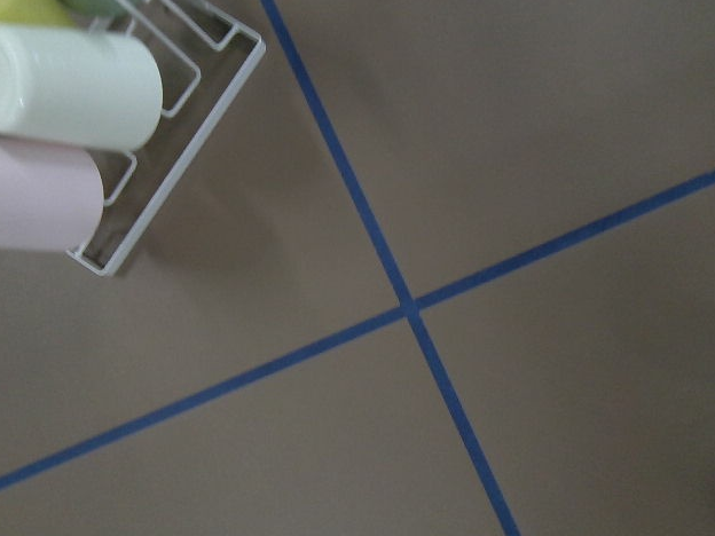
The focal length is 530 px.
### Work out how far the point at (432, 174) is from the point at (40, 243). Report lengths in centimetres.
approx. 27.1 centimetres

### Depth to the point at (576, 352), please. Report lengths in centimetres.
approx. 38.9 centimetres

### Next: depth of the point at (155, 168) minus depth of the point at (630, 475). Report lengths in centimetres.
approx. 6.6 centimetres

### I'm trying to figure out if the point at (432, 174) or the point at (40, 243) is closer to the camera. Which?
the point at (40, 243)

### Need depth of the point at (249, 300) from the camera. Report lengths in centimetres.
approx. 42.5 centimetres

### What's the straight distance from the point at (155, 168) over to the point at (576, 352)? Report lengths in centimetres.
approx. 36.3 centimetres

